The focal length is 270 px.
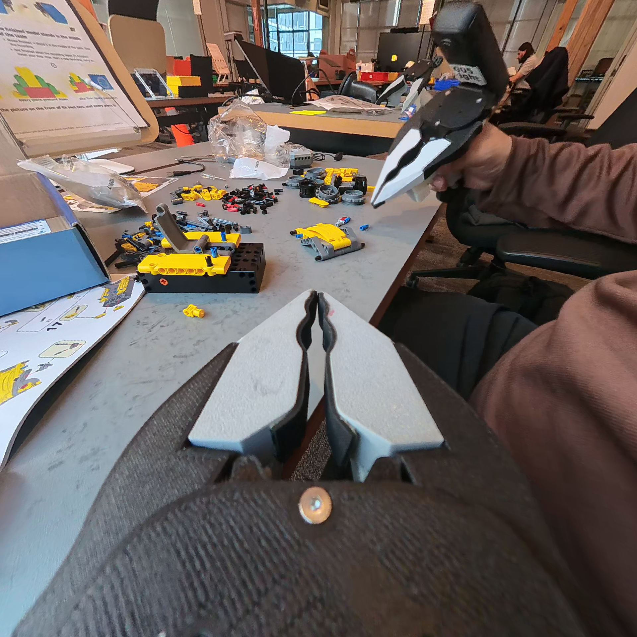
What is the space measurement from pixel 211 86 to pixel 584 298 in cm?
521.3

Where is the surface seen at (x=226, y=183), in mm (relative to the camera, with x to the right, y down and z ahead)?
(-179, -260, 517)

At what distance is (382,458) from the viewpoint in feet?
0.20

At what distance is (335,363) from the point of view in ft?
0.29

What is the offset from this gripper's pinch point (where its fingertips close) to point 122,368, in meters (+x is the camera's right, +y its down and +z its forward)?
(-0.136, 0.050, 0.034)

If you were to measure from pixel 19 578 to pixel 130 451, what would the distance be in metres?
0.12

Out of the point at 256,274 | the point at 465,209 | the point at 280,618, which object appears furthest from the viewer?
the point at 465,209

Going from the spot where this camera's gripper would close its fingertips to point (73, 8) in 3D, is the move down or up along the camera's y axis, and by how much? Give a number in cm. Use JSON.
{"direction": "up", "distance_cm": 52.6}

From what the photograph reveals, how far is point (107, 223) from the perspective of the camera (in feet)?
1.21

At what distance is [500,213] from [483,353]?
8.59 inches

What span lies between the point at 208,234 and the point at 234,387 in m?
0.24

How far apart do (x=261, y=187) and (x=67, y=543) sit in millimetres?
488

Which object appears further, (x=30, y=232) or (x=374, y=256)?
(x=30, y=232)

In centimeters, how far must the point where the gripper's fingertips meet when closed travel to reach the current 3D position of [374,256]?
18.2

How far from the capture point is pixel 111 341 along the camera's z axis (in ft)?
0.67

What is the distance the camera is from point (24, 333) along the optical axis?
203 millimetres

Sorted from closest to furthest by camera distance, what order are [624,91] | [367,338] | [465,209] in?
1. [367,338]
2. [465,209]
3. [624,91]

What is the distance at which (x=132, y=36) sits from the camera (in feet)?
4.82

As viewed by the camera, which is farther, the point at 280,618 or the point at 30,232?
the point at 30,232

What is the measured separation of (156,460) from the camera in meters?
0.06

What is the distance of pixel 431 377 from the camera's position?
3.23 inches

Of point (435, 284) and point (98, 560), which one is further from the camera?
point (435, 284)

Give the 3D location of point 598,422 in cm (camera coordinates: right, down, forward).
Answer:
(14.7, 5.5, 14.1)

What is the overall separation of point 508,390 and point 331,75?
4.46 metres

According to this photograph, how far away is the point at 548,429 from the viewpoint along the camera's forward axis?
0.534 feet

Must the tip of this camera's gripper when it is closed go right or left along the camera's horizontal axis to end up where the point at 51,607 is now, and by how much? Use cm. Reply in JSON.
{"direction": "left", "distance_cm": 4.1}

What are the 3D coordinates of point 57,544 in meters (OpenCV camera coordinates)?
(-0.113, 0.098, 0.116)
